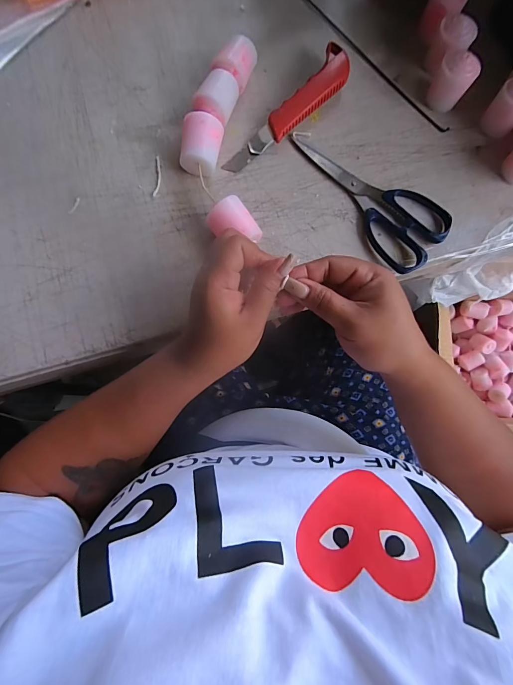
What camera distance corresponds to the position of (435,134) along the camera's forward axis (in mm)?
362

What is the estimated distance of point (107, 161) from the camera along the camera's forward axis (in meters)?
0.337

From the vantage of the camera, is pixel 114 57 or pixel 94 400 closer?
pixel 94 400

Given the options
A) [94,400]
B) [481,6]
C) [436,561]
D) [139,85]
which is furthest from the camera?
[481,6]

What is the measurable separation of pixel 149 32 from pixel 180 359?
37.0 centimetres

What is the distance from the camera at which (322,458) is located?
241 mm

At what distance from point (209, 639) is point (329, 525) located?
3.32 inches

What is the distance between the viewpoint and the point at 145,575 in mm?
161

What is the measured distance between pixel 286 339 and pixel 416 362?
0.267 meters

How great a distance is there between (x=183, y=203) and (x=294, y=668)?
13.70 inches

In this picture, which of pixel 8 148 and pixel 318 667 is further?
pixel 8 148

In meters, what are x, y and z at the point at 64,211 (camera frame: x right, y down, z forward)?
(-0.187, -0.127, 0.325)

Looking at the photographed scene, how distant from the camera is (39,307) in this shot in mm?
309

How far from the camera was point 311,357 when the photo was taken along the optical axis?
1.577 feet

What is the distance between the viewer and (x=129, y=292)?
0.316 m

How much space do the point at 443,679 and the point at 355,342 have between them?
0.572 feet

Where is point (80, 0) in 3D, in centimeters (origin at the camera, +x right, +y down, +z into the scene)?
(-19.2, -37.3, 36.5)

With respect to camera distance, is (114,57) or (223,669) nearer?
(223,669)

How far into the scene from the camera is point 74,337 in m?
0.308

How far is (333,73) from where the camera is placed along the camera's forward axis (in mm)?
349

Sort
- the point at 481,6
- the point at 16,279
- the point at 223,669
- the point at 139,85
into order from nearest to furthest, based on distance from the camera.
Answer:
1. the point at 223,669
2. the point at 16,279
3. the point at 139,85
4. the point at 481,6

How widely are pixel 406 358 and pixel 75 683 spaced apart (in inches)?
9.65

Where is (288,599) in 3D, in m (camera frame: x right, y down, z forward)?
(0.015, 0.124, 0.161)
